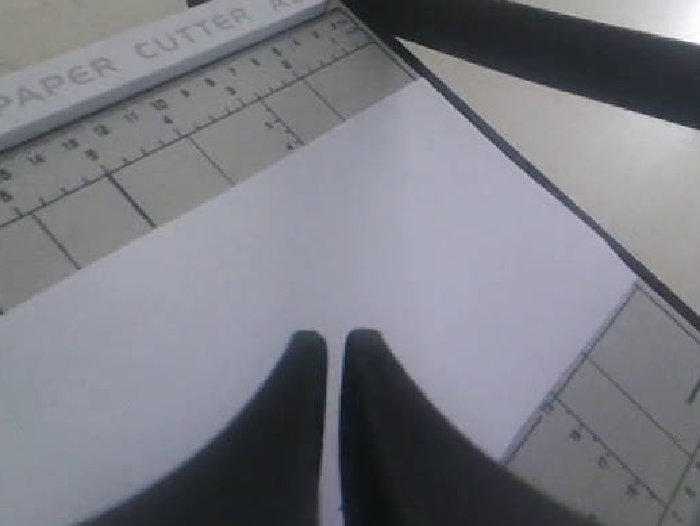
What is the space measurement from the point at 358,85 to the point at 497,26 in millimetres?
54

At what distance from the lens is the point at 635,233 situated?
304 millimetres

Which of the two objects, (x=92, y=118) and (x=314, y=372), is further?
(x=92, y=118)

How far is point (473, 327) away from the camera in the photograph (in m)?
0.21

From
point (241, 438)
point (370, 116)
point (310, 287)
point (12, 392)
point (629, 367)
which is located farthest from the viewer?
point (370, 116)

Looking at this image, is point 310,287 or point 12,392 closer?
point 12,392

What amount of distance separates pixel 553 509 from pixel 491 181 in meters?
0.19

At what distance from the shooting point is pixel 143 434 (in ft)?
0.53

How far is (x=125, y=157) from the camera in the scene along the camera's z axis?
20.0 centimetres

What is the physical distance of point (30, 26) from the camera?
0.26 metres

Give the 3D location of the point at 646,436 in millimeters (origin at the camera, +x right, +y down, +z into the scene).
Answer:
(90, 52, 207)

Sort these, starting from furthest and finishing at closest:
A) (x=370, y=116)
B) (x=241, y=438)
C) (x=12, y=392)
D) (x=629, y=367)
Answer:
(x=370, y=116) → (x=629, y=367) → (x=12, y=392) → (x=241, y=438)

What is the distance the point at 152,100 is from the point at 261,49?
0.05 metres

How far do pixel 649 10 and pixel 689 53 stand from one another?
0.824 ft

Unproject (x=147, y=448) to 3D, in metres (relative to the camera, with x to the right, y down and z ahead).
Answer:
(-0.048, 0.044, 0.161)

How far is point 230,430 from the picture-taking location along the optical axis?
83 mm

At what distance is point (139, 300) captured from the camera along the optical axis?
0.586ft

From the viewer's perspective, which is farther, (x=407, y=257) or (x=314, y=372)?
(x=407, y=257)

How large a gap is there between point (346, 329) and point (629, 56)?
12.1 cm

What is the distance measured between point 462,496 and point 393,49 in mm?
223

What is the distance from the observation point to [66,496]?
0.15m

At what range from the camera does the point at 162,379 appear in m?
0.17

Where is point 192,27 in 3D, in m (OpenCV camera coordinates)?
(-0.054, -0.081, 0.225)
